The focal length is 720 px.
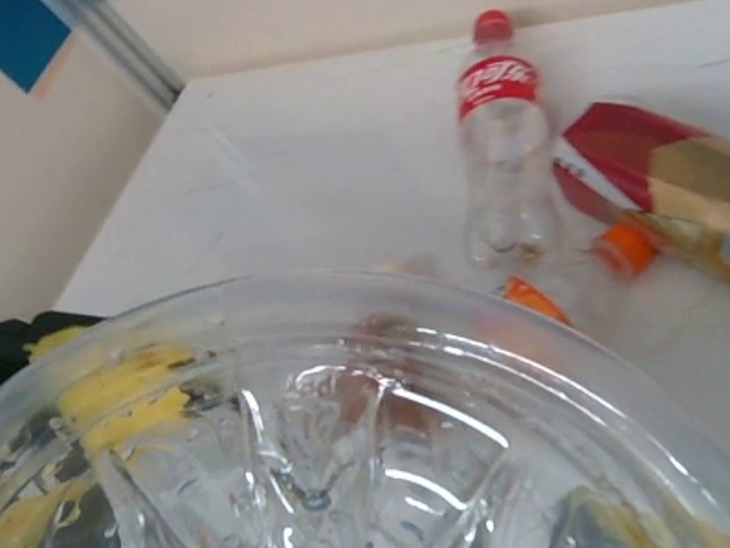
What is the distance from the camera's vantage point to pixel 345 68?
2.365 feet

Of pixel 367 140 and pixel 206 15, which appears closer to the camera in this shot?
pixel 367 140

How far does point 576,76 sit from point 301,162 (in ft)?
0.83

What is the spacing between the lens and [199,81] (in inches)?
34.19

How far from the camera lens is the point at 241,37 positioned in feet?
2.57

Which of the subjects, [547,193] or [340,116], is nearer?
[547,193]

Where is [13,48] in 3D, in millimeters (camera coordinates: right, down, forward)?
(-385, -248, 764)

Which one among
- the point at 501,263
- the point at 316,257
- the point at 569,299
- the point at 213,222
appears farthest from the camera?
the point at 213,222

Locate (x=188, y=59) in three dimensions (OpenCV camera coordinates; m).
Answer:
(-0.214, -0.260, 0.858)

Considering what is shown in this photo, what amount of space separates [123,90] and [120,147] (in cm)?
7.1

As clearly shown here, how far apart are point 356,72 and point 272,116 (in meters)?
0.10

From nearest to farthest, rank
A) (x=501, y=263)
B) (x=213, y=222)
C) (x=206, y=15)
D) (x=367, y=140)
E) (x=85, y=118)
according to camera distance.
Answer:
(x=501, y=263) < (x=367, y=140) < (x=213, y=222) < (x=206, y=15) < (x=85, y=118)

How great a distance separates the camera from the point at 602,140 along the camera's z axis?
430 millimetres

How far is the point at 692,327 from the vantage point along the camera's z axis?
16.25 inches

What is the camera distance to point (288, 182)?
66.6 centimetres

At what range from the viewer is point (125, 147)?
0.89 m

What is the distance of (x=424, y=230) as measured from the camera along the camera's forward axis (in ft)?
1.81

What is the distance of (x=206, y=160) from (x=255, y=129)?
6.5 centimetres

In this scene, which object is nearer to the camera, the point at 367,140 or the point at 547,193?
the point at 547,193

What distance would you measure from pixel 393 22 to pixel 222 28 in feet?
0.70

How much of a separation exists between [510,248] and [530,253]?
0.041 ft

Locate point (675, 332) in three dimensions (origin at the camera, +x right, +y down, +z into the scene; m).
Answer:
(0.175, 0.033, 0.415)

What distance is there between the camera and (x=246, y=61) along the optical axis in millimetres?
818
